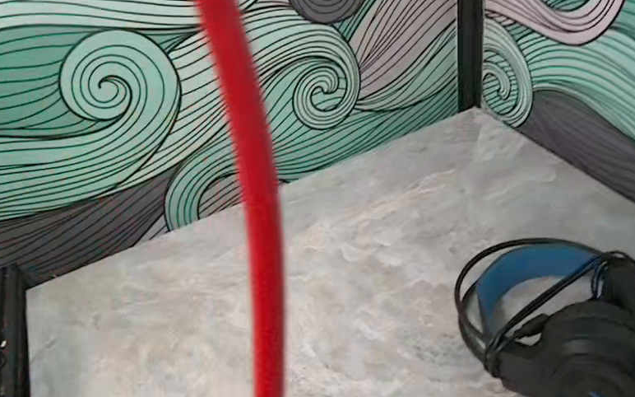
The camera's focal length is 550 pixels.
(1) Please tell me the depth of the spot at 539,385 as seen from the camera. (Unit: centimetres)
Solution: 46.3 cm
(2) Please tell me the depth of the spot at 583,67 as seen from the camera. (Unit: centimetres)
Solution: 71.9 cm
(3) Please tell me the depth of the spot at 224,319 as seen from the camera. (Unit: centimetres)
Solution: 63.7 cm
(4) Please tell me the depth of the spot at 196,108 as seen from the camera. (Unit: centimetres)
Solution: 77.6 cm
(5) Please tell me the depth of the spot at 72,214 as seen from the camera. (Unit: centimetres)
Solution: 77.4 cm
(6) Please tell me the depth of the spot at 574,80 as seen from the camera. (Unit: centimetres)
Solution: 74.1 cm
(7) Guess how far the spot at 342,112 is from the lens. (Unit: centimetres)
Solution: 87.7 cm
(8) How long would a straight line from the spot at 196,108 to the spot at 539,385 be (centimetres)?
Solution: 53.9 cm
